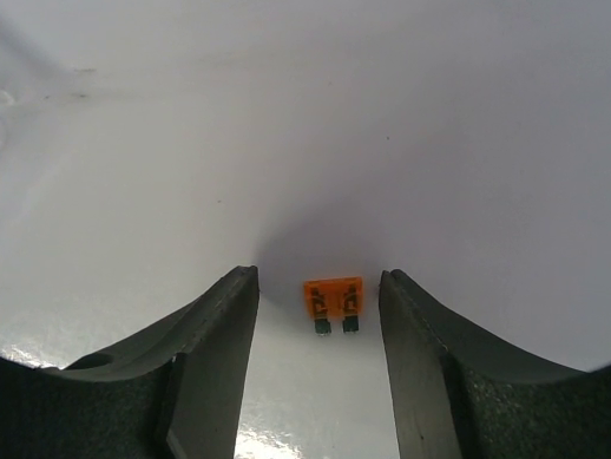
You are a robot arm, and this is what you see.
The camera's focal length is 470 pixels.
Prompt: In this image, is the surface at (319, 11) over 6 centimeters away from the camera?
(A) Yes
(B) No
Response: (A) Yes

